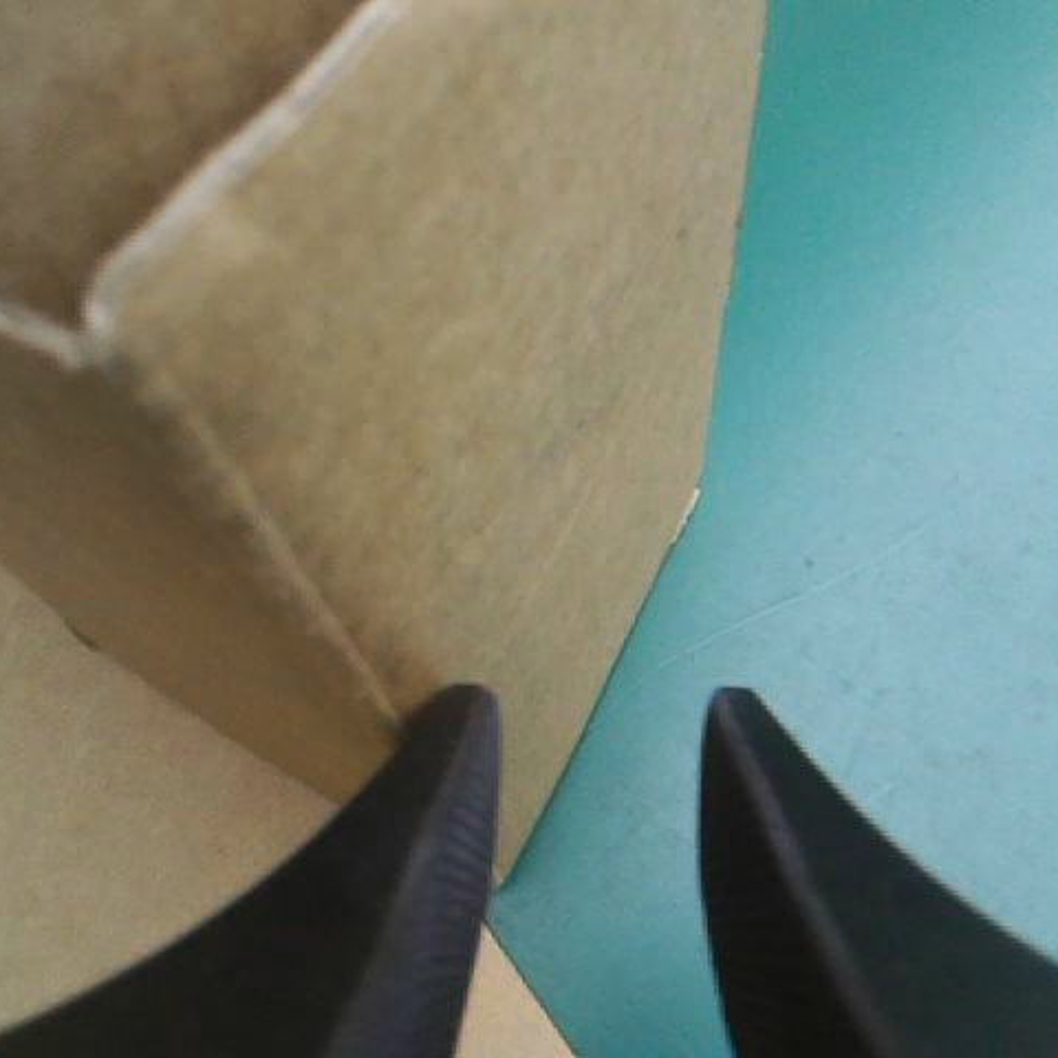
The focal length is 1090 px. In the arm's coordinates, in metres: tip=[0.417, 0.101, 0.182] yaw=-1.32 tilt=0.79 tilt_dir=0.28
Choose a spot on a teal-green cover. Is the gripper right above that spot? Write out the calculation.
Teal-green cover: at (988, 441)
Spot straight below the gripper: (596, 856)
Error right in the image ~ 0.089 m
Error up in the image ~ 0.092 m
Image right, in the arm's axes = (cos(yaw), sin(yaw)) = (cos(-1.32), sin(-1.32)) = (0.248, -0.969)
Image up, in the arm's axes = (-sin(yaw), cos(yaw)) = (0.969, 0.248)
Move = error right * image right + error up * image up = 0.089 * (0.248, -0.969) + 0.092 * (0.969, 0.248) = (0.111, -0.063) m
New position = tip + move = (0.417, 0.101) + (0.111, -0.063) = (0.528, 0.038) m
Length of the move = sqrt(0.111**2 + (-0.063)**2) = 0.128 m
Lined up (within 0.02 m)? 0.128 >= 0.02, so no
